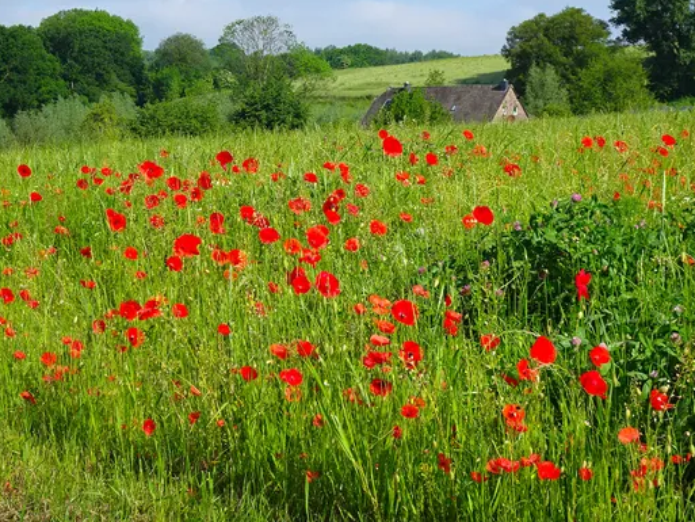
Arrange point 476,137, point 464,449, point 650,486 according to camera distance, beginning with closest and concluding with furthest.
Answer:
point 650,486 < point 464,449 < point 476,137

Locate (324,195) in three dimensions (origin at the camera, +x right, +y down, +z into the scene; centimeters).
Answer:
(-14, -41, 552)

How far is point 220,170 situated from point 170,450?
4134 millimetres

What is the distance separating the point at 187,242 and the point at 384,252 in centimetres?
133

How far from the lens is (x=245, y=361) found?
3240 millimetres

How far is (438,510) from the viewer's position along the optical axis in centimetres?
252

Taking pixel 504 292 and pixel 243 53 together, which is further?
pixel 243 53

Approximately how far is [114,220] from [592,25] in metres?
64.0

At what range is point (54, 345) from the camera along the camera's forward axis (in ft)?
12.7

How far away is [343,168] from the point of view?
4950 millimetres

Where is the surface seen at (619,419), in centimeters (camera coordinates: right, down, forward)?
(82, 48, 269)

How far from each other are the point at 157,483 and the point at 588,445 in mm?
1355

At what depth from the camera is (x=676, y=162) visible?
6.64m

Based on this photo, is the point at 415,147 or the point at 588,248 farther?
the point at 415,147

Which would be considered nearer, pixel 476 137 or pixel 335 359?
pixel 335 359

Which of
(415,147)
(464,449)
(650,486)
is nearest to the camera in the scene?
(650,486)

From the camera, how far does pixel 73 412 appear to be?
339cm

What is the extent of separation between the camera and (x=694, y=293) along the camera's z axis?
3254 millimetres

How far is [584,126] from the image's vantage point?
9480 mm

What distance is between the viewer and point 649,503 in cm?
213

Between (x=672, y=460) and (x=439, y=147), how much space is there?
4.84 metres

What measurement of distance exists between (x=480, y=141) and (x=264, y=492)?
6008mm

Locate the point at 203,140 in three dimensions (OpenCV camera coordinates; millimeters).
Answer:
(-1652, -1388, 10169)
